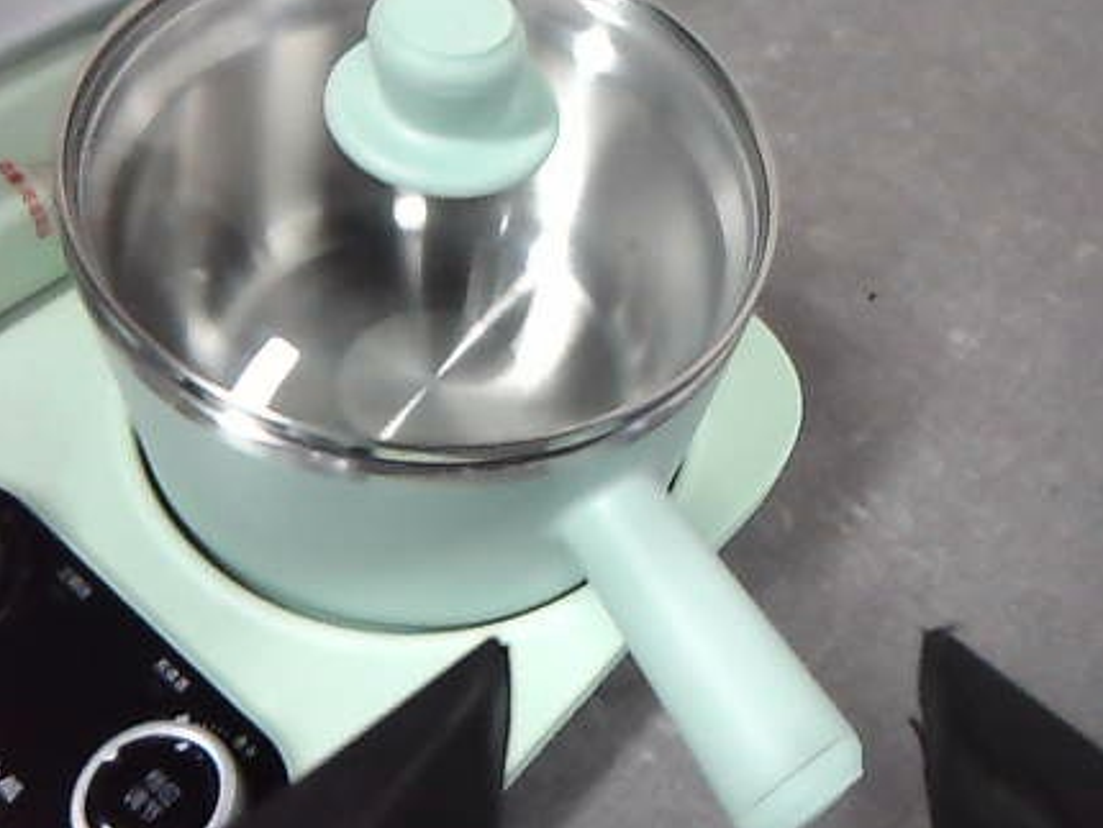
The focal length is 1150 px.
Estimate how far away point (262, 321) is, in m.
0.286
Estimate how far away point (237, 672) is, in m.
0.282
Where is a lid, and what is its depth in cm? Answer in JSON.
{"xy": [286, 124], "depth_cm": 28.5}
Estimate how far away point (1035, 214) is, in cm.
51.9
